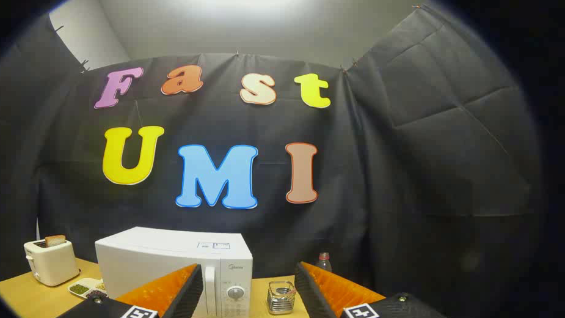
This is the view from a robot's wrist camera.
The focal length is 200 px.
The real-world distance between the round dial located at (235,293) and the white microwave located at (165,251) is approximately 19.3cm.
Of the round dial located at (235,293) and the surface at (252,171), the camera is farther from the surface at (252,171).
Depth-wise, of the red cap located at (324,256) and the white microwave located at (165,251), the nearer is the white microwave.
Seen from the camera, the surface at (320,273) lies at a depth of 12.2cm.
Taking depth into account, the surface at (383,221) and the red cap located at (324,256) are 34.3cm apart.
The estimated depth of the surface at (284,200) from the camera is 80.4cm.
